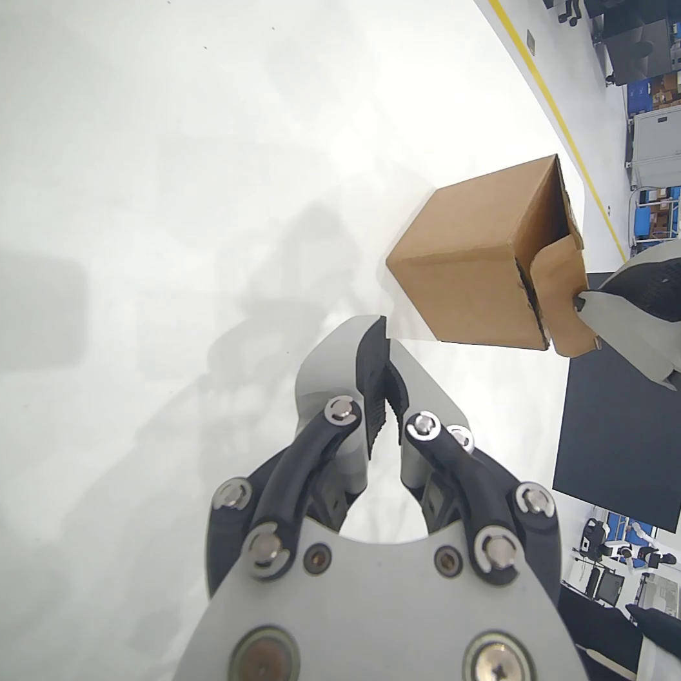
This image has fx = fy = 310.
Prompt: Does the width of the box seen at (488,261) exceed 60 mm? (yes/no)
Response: Yes

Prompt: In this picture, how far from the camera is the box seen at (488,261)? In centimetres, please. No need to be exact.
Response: 15

